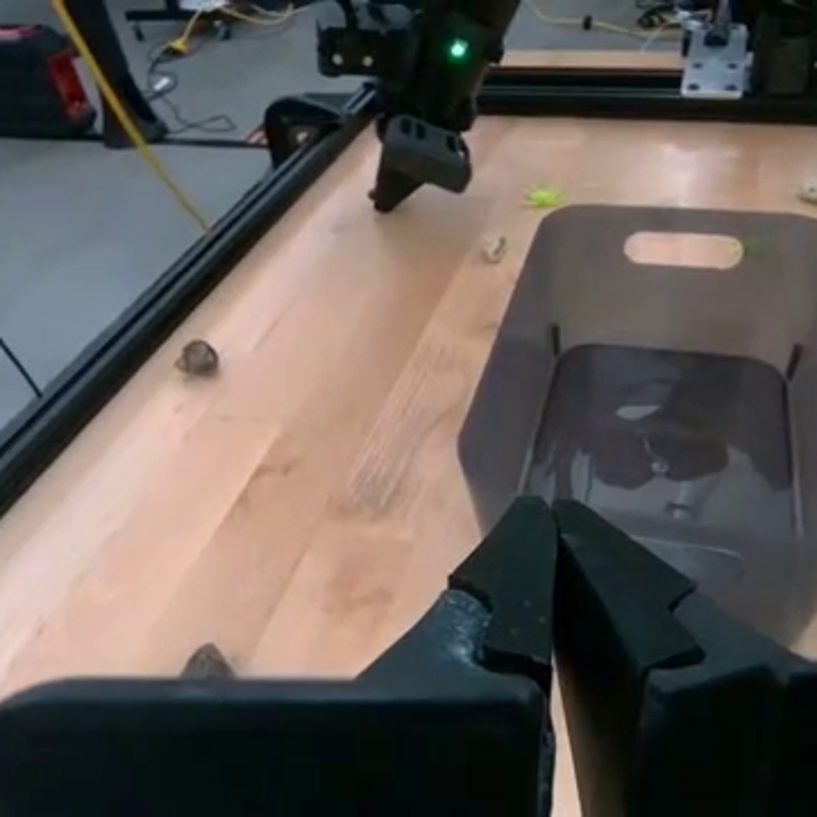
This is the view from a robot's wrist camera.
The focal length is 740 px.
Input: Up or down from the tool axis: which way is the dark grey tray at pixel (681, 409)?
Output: Down.
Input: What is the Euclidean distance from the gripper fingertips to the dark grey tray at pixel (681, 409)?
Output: Around 0.283 m.
